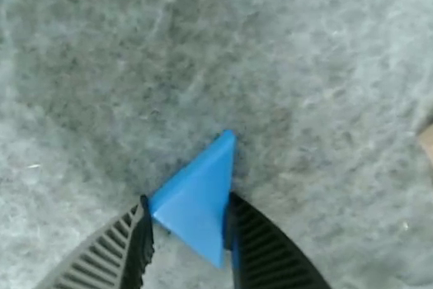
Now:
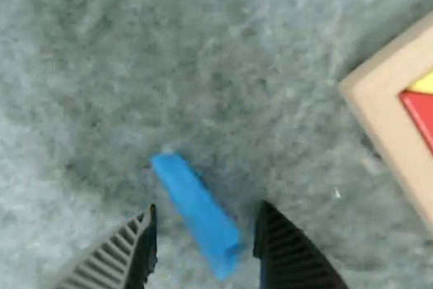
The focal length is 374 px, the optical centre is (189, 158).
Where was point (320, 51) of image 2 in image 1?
[404, 107]
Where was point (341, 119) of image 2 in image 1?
[416, 165]
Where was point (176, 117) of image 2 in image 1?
[263, 168]
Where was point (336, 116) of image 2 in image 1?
[413, 163]
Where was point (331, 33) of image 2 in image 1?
[417, 91]
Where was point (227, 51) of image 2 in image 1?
[317, 109]
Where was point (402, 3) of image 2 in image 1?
out of view
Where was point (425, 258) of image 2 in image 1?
out of view
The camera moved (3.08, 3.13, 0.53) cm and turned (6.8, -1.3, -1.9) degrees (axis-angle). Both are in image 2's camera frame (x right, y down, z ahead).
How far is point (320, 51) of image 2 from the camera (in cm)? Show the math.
In image 1: (404, 107)
Lens distortion: small
Corrected for the turn = (404, 107) rotated by (-6.8, 1.3, 1.9) degrees = (415, 159)
Parallax in y = 159 - 51 = 108 px
Pixels from centre = 159 - 158 = 1 px
Depth = (focal length * move down - pixels from centre * move ahead) / parallax = (374 * 3.13 - 1 * 0.53) / 108 = (1170.62 - 0.53) / 108 = 1170.09 / 108 = 10.8 cm
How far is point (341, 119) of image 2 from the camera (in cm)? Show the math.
In image 1: (416, 165)
Lens distortion: small
Corrected for the turn = (416, 165) rotated by (-6.8, 1.3, 1.9) degrees = (429, 218)
Parallax in y = 218 - 119 = 99 px
Pixels from centre = 218 - 158 = 60 px
Depth = (focal length * move down - pixels from centre * move ahead) / parallax = (374 * 3.13 - 60 * 0.53) / 99 = (1170.62 - 31.8) / 99 = 1138.82 / 99 = 11.5 cm
